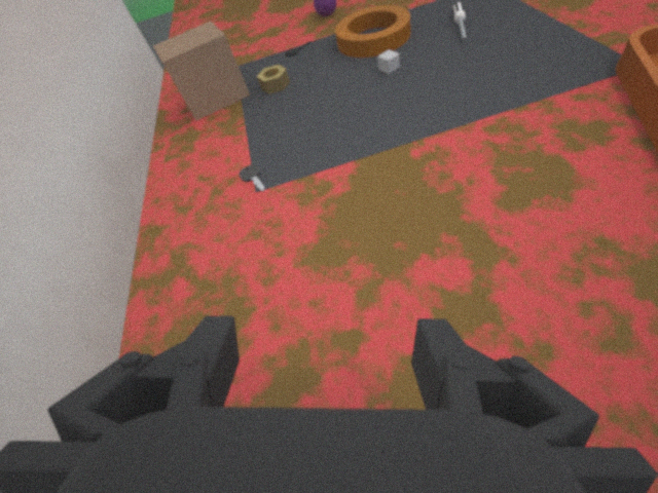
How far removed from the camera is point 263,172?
0.394 meters

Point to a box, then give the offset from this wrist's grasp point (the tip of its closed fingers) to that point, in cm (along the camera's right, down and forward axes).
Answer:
(203, 69), offset (-16.7, -26.7, 34.1)

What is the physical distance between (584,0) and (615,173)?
1.145ft

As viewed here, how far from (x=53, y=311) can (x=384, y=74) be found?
531 mm

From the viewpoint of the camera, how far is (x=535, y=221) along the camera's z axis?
0.932ft

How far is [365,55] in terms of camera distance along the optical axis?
19.72 inches

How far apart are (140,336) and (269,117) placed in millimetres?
313

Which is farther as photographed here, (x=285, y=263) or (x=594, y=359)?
(x=285, y=263)

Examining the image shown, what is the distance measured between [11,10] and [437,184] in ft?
2.276

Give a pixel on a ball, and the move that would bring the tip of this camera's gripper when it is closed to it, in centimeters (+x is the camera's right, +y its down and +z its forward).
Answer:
[325, 7], offset (-0.5, -45.0, 48.4)

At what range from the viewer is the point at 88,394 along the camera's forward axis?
76 mm

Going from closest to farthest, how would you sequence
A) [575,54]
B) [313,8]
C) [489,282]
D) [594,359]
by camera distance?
[594,359], [489,282], [575,54], [313,8]

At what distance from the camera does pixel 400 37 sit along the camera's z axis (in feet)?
1.612

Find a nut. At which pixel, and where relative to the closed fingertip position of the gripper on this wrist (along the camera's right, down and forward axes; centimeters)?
(276, 81), offset (-7.4, -26.5, 37.1)

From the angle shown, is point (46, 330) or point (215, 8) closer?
point (46, 330)

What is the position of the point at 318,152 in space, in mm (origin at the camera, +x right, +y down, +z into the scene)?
(-13, -109, 395)

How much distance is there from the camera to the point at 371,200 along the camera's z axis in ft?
1.097

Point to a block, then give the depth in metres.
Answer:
[389, 62], 0.450 metres

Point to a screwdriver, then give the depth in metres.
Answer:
[460, 17], 0.494 metres

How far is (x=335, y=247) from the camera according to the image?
310mm

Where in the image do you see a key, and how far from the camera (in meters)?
(251, 176), 0.388 meters

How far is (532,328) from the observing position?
0.771ft

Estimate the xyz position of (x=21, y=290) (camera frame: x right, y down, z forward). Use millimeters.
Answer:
(-359, 51, 396)
